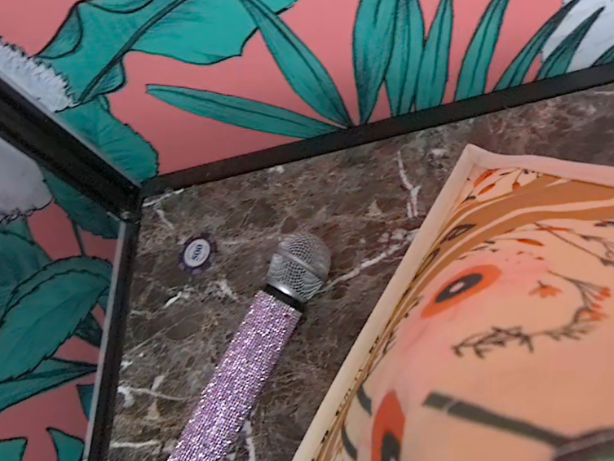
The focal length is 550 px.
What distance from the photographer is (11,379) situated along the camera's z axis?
0.52m

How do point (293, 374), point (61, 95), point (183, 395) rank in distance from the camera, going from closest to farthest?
point (293, 374) < point (183, 395) < point (61, 95)

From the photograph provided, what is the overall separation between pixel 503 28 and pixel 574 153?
0.12 meters

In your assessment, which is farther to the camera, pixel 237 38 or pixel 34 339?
pixel 34 339

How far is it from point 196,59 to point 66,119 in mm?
156

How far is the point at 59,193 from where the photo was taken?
609mm

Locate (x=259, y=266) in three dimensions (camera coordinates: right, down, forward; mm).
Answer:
(-39, 30, 534)

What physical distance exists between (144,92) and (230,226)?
14.1 centimetres

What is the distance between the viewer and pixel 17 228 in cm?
55.5

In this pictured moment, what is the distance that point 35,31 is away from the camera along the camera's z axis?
1.593ft

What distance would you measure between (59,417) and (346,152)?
34.8 cm

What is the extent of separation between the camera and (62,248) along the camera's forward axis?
60.3 cm

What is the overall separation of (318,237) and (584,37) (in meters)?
0.31

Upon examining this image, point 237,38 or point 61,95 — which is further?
point 61,95

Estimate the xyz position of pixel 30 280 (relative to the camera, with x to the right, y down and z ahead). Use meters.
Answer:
(-0.244, 0.040, 0.559)

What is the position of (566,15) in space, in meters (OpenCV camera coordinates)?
(0.234, -0.182, 0.451)

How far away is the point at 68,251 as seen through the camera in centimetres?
60.8

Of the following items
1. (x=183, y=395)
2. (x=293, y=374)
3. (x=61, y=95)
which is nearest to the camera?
(x=293, y=374)

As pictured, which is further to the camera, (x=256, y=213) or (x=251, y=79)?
(x=256, y=213)

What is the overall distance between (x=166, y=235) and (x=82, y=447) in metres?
0.20

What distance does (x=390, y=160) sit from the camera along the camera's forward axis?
52.3 cm

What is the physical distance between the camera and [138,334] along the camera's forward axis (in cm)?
55.6

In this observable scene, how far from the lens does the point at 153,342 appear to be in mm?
546
